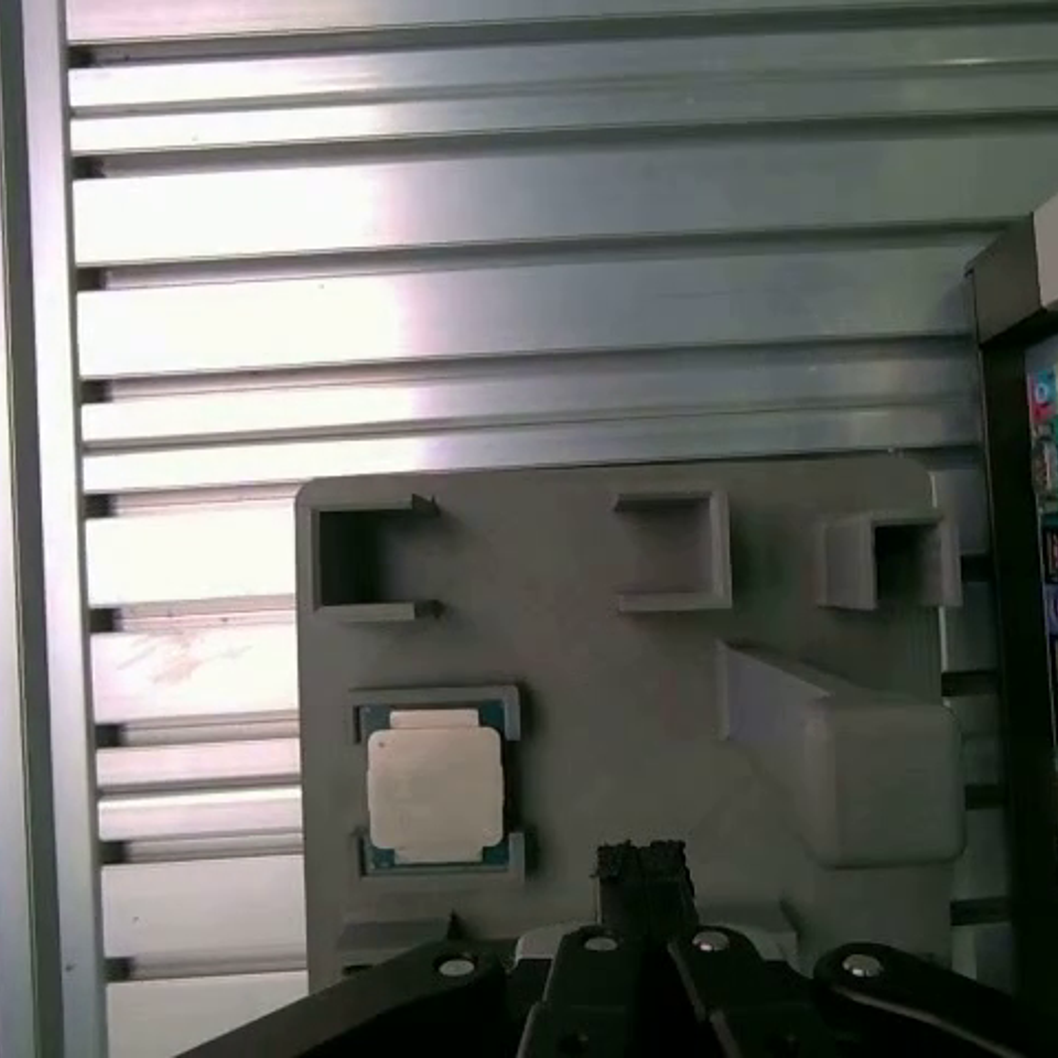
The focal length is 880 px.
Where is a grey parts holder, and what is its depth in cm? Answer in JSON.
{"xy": [869, 563], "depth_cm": 25.9}
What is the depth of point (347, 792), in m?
0.292
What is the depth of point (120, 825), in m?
0.298
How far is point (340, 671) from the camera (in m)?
0.294
